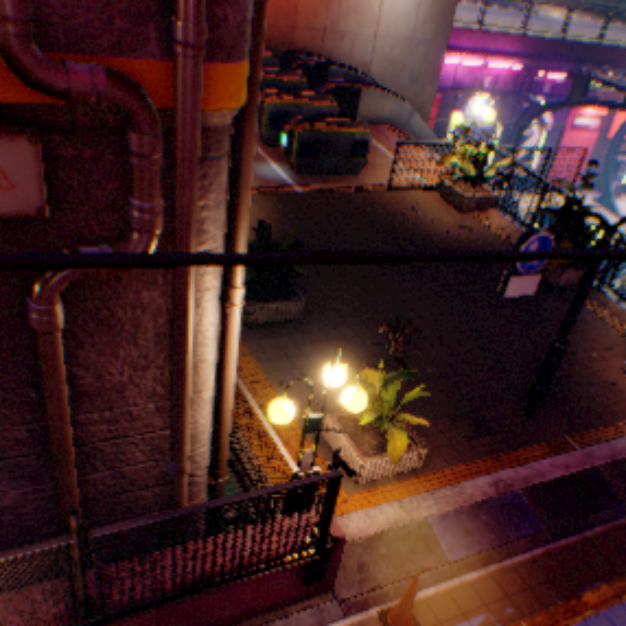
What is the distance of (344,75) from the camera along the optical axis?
2310 centimetres

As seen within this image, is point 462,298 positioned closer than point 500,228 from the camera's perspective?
Yes

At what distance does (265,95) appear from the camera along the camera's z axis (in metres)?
18.5

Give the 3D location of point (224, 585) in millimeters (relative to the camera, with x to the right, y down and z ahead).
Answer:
(-827, 2566, 6289)

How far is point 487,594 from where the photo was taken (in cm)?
790

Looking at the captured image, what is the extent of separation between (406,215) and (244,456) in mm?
9497

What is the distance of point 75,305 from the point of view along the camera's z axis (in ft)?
20.3

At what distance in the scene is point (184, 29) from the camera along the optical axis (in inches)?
204

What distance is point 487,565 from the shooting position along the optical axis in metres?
8.32

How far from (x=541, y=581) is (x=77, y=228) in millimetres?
6578

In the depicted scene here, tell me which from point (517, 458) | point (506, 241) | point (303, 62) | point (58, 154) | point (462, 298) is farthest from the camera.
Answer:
point (303, 62)

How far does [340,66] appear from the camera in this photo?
2325 cm

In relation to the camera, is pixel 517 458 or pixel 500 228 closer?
pixel 517 458

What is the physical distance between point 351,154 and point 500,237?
4.15 metres

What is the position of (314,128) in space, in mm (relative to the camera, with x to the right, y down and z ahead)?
(133, -4005, 17298)

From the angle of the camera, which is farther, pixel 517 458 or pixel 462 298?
pixel 462 298

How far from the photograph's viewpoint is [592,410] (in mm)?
11315

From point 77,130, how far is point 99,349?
1879 millimetres

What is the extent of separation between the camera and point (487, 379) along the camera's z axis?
38.1ft

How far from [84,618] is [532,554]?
220 inches

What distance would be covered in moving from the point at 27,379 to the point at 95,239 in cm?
142

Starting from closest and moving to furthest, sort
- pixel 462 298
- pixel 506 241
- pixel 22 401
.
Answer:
pixel 22 401 < pixel 462 298 < pixel 506 241

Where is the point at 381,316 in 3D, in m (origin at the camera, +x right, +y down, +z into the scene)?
(1.29, 0.15, 12.86)
